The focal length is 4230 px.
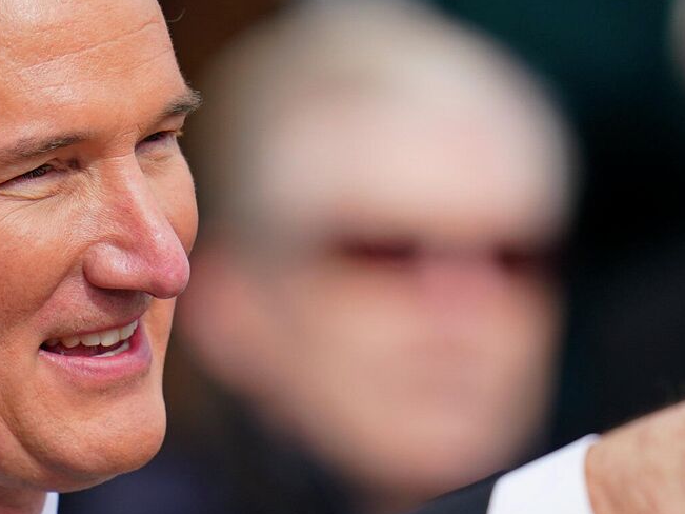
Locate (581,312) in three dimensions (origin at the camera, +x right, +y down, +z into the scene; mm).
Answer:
(610, 141, 10834)

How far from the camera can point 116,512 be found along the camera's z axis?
966 centimetres

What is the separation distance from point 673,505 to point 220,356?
699 cm

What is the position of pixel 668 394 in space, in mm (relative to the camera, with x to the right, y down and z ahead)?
(685, 289, 8911)

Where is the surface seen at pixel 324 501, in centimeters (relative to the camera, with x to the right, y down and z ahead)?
(-4, 57, 987)

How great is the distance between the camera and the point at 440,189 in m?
10.1

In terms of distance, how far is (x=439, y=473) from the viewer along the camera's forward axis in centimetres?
1017

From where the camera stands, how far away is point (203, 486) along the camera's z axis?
987cm

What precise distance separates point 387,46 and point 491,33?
553 millimetres

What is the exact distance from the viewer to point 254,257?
10.4 meters

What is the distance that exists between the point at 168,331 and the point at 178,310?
17.5 feet

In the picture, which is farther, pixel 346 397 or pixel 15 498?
pixel 346 397

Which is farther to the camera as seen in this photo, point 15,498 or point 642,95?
point 642,95

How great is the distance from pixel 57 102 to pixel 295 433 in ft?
17.8

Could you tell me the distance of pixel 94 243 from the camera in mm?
4793

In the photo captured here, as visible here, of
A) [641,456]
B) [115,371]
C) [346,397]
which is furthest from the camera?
[346,397]

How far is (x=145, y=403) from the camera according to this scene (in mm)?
4936

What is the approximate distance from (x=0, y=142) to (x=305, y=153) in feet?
18.5

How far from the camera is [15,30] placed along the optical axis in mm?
4731

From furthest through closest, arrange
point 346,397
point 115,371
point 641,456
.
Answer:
1. point 346,397
2. point 115,371
3. point 641,456

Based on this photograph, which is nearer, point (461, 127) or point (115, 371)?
point (115, 371)

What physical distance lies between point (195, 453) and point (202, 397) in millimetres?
267

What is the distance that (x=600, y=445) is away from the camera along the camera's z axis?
3.62 metres
